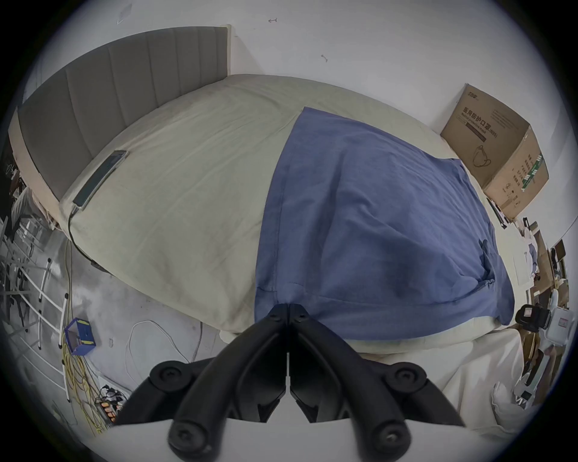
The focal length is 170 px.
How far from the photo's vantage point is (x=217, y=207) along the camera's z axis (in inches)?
7.59

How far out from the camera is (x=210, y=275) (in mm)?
150

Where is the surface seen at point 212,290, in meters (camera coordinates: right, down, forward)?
(-0.072, 0.055, 0.143)

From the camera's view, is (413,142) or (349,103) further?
(349,103)

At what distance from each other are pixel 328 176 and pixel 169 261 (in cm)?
23.1

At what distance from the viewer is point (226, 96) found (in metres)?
0.427

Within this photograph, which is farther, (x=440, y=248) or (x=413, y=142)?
(x=413, y=142)

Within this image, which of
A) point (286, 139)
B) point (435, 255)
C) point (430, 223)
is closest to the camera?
point (435, 255)

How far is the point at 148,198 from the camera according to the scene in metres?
0.186

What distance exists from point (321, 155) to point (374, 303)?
233 mm

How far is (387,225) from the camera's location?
0.645 ft

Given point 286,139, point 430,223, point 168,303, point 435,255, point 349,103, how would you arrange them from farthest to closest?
point 349,103, point 286,139, point 430,223, point 435,255, point 168,303

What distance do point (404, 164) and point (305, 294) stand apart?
1.141 feet

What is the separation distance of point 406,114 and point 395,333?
1.214 metres

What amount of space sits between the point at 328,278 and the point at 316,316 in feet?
0.130

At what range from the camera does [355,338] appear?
0.135 metres

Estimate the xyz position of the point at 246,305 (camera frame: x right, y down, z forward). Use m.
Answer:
(-0.039, 0.066, 0.142)

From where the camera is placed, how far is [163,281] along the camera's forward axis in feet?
0.452

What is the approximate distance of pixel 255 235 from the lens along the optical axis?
0.180 m

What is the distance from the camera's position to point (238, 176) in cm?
22.4

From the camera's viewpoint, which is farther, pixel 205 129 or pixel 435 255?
pixel 205 129

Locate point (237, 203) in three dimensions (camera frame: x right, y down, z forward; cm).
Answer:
(-6.2, -3.4, 19.9)

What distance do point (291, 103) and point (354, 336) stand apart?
56.5 centimetres
